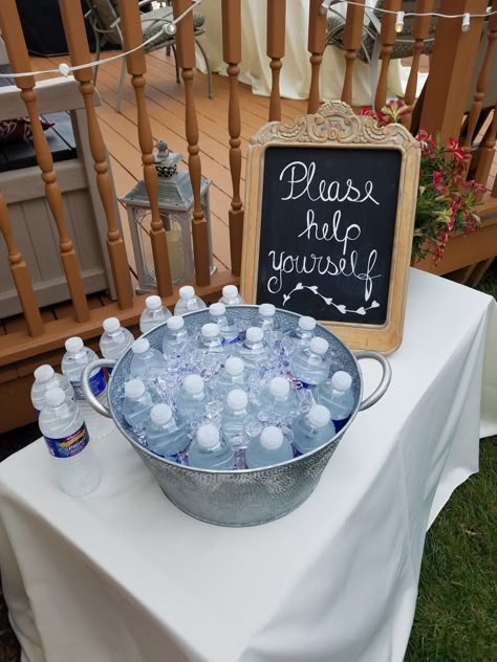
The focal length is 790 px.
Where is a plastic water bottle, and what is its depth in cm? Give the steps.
Position in the image: (68, 444)
Endpoints: (51, 389), (84, 494)
Apparent span = √((84 - 51)² + (494 - 389)²) = 110 px
Real span ≈ 18.7 cm
Depth = focal length × real span / apparent span = 790 × 18.7 / 110 = 134.3 cm
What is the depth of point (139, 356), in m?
1.393
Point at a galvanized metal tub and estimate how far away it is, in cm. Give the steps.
Position in the image: (245, 483)
Endpoints: (138, 454), (384, 393)
Apparent span = √((384 - 138)² + (454 - 393)²) = 253 px
Real span ≈ 40.5 cm
Depth = focal length × real span / apparent span = 790 × 40.5 / 253 = 126.5 cm
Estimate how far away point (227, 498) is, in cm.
124.8
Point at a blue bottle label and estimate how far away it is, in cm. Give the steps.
Position in the image: (68, 443)
Endpoints: (48, 450), (88, 436)
Apparent span = √((88 - 48)² + (450 - 436)²) = 42 px
Real span ≈ 7.1 cm
Depth = focal length × real span / apparent span = 790 × 7.1 / 42 = 133.5 cm
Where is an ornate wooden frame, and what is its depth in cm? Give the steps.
Position in the image: (329, 137)
Endpoints: (315, 114), (384, 351)
Apparent span = √((384 - 315)² + (351 - 114)²) = 247 px
Real span ≈ 53.0 cm
Depth = focal length × real span / apparent span = 790 × 53.0 / 247 = 169.5 cm
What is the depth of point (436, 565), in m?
2.131
